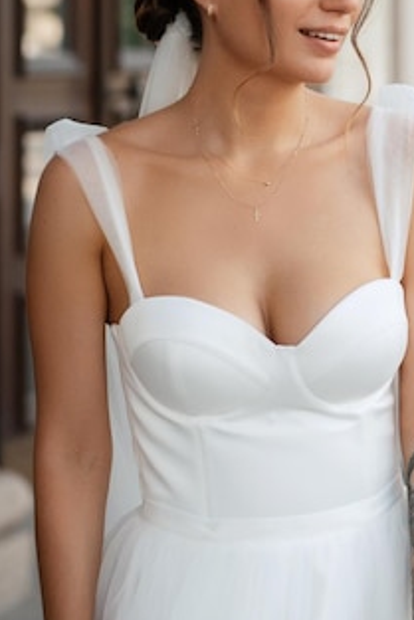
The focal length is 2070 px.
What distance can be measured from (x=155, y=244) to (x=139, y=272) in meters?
0.04

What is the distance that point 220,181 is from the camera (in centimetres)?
236

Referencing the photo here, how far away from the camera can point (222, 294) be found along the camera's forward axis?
229 centimetres

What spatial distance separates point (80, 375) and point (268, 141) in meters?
0.34

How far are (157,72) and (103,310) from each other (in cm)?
39

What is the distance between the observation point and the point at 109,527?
8.35 feet

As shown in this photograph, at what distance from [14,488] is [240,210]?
3.27 meters

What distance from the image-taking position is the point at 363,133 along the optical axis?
2428 mm

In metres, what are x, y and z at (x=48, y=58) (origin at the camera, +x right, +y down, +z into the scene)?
(-0.56, -0.89, 7.38)

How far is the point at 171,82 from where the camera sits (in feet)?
8.54

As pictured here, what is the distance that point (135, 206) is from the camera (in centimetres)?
235

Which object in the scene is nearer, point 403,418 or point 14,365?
point 403,418

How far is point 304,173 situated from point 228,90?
129 millimetres

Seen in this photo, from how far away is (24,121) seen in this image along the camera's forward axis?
7169 mm

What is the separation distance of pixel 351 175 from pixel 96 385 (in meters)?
0.38

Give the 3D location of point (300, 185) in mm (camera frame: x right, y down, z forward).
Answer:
(106, -143, 2367)

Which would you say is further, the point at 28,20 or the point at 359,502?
the point at 28,20

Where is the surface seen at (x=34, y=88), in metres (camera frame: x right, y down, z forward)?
(-0.60, -0.78, 7.27)

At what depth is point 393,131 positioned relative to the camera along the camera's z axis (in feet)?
7.90

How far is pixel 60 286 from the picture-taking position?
2.35 m

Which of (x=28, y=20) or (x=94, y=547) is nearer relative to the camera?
(x=94, y=547)
